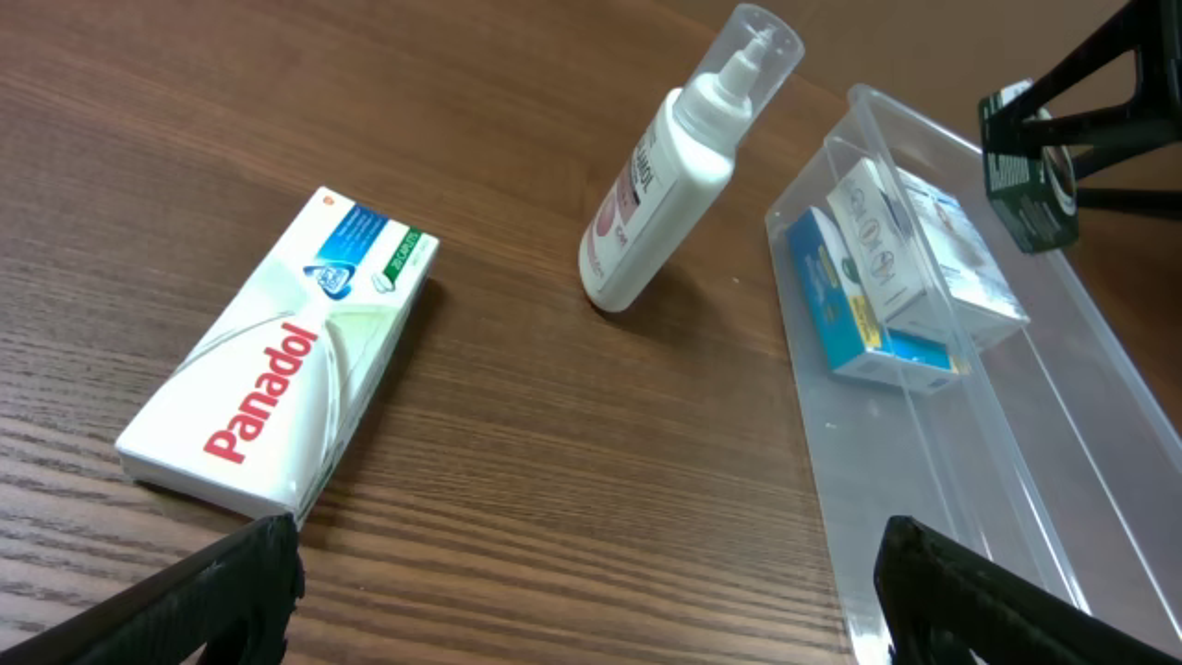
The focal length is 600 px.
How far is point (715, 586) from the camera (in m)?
0.24
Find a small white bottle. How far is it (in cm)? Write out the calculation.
Position in the image: (675, 176)
Edge pixels: (644, 135), (725, 185)
Size in the image = √((725 - 644)² + (185 - 135)²) = 95 px
True size ≈ 3.9 cm
Distance from the camera = focal length · true size / size in the image = 600 · 3.9 / 95 = 24.6 cm
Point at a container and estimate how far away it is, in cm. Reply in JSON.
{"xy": [983, 455], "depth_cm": 21.4}
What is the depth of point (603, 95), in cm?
41.7
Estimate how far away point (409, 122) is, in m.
0.32
